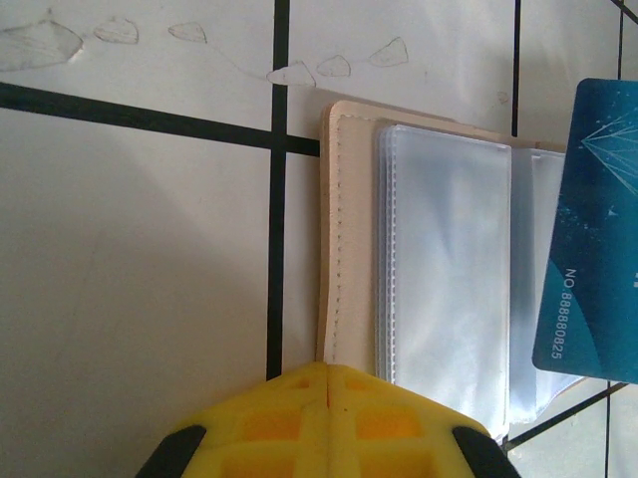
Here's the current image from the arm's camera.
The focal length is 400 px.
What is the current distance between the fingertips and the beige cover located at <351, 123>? 6.3 cm
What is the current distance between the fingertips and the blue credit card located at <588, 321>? 8.1 cm
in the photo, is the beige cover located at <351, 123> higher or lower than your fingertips higher
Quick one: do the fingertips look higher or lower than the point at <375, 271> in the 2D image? lower
